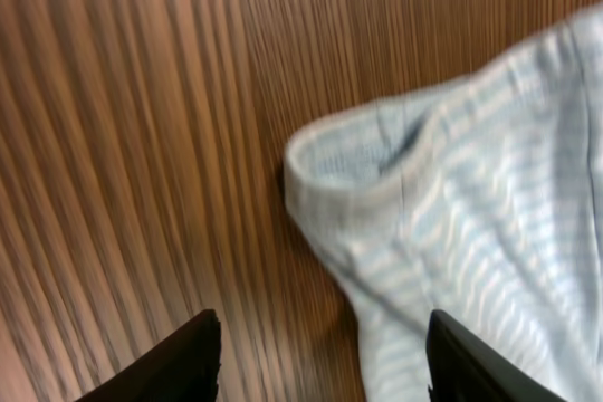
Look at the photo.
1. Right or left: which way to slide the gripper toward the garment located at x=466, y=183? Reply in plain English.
Right, that's it.
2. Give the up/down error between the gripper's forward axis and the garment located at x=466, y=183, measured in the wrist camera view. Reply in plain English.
The garment located at x=466, y=183 is 0.9 cm up.
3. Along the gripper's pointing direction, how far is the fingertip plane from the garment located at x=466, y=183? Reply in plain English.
Around 7.6 cm to go.
